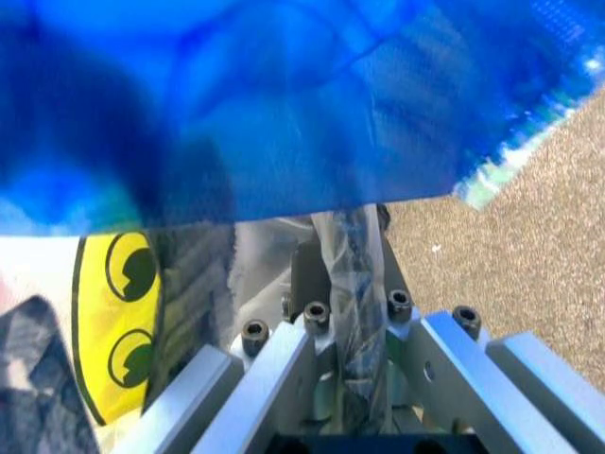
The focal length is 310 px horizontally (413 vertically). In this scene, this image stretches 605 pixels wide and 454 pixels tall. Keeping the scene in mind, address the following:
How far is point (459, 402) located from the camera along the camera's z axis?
2.63 inches

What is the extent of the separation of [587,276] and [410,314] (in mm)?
328

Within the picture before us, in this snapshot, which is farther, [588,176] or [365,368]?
[588,176]

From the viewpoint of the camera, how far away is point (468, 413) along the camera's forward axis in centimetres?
6.4

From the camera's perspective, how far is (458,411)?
2.68 inches

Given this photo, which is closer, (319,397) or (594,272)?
(319,397)

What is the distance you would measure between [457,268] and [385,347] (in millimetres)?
322

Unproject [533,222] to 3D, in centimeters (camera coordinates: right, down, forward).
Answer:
(26.1, -0.6, 33.8)

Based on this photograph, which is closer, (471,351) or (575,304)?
(471,351)

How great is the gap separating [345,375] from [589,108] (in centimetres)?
41.5

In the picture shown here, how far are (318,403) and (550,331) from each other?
332 mm

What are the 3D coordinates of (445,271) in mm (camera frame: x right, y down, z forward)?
(180, 39, 376)

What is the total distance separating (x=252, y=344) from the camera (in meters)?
0.09

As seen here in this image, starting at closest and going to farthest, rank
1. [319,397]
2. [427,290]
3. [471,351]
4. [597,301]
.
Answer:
1. [471,351]
2. [319,397]
3. [597,301]
4. [427,290]

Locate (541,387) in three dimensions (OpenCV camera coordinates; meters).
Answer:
(0.051, 0.025, 0.064)

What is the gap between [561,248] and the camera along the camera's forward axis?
319 mm

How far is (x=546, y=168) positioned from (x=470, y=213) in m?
0.09

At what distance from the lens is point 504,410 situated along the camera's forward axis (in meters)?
0.06

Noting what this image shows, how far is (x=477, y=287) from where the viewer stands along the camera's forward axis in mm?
353

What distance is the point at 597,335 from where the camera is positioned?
0.29 m

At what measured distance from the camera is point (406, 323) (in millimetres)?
94

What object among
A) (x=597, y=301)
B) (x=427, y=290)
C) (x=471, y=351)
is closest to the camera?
(x=471, y=351)

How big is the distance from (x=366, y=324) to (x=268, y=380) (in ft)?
0.12
